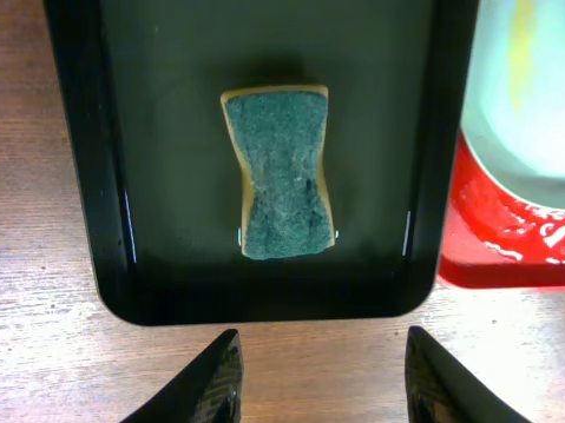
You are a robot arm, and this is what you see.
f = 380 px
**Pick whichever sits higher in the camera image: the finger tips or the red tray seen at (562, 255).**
In the camera image, the red tray seen at (562, 255) appears higher than the finger tips.

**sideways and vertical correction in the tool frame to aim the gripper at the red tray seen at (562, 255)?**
Go 0.17 m right and 0.08 m down.

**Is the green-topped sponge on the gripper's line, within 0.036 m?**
yes

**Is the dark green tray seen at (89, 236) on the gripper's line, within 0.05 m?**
no

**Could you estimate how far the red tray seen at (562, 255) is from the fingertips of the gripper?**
I'd put it at 0.25 m.

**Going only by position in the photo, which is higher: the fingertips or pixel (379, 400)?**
The fingertips are higher in the photo.

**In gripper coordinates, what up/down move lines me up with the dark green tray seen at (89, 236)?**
It's 0.02 m down.

